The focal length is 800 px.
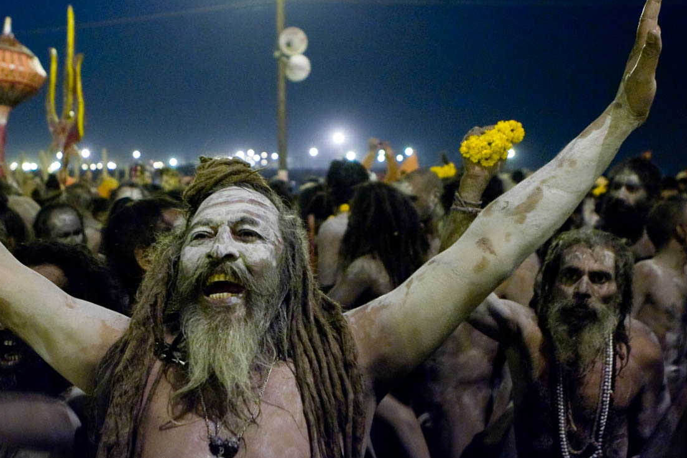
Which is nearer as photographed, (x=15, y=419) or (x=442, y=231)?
(x=15, y=419)

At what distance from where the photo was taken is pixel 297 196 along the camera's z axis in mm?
11422

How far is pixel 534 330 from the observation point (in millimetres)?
3696

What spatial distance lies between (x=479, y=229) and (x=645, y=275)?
3711 millimetres

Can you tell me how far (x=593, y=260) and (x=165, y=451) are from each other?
2278 millimetres

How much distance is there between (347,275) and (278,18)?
1392cm

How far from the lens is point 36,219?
5.53 m

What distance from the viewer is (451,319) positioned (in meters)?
2.24

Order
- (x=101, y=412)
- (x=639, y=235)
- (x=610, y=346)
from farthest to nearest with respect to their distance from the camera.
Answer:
(x=639, y=235) > (x=610, y=346) > (x=101, y=412)

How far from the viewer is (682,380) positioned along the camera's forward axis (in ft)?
18.5

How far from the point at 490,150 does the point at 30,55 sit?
1581cm

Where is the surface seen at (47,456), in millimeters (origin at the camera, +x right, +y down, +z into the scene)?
(-952, 732, 2457)

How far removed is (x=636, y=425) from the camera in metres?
3.61

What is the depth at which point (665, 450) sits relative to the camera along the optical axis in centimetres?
317

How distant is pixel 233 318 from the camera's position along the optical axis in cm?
220

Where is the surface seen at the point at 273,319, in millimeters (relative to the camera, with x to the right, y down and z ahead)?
(-202, 263, 2313)

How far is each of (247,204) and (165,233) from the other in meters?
0.81

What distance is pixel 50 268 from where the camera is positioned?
300 centimetres

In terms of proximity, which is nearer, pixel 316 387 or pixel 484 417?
pixel 316 387

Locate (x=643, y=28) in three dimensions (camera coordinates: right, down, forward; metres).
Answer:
(0.80, -0.53, 2.33)

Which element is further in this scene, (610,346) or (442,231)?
(610,346)

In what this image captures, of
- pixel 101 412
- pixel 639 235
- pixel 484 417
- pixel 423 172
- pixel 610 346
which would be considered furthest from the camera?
pixel 423 172

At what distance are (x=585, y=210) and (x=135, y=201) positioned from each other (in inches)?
176
